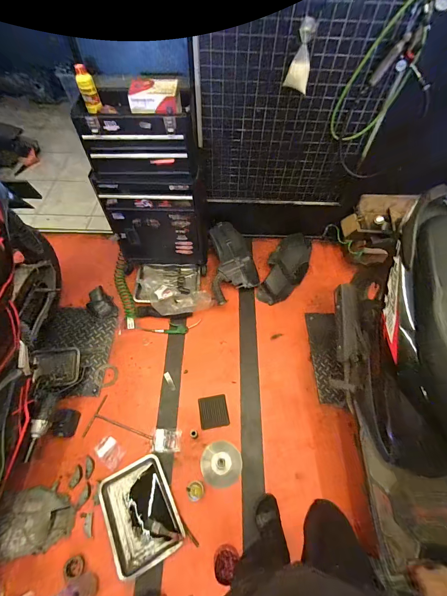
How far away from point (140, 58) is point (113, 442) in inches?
65.57

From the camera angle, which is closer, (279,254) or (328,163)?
(328,163)

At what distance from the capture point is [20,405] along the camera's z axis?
1.00 m

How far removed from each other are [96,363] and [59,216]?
145.0 cm

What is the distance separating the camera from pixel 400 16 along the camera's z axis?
1.07 m

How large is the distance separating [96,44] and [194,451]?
1742 mm

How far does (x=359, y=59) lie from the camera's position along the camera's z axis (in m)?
1.18

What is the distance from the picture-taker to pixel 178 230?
151.6cm

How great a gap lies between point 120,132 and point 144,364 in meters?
1.08

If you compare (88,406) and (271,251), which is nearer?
(88,406)

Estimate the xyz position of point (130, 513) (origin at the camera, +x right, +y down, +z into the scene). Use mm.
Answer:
(-383, 885, 1140)

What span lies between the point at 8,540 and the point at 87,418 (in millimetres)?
469

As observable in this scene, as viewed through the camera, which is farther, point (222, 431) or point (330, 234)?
point (330, 234)

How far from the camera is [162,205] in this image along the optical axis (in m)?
1.38

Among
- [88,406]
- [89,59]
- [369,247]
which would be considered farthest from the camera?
[369,247]

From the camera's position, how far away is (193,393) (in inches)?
54.97

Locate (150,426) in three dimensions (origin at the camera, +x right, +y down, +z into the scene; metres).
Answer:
(-0.349, 0.612, 1.327)

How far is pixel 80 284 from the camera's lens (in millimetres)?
1777

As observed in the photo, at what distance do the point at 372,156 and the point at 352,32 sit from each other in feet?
1.91

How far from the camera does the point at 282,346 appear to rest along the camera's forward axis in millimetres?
1570

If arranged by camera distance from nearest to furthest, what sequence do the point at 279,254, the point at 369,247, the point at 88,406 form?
the point at 88,406
the point at 369,247
the point at 279,254

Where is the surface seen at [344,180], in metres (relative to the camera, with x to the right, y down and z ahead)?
(0.702, -0.684, 1.619)

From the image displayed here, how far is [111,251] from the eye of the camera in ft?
6.17
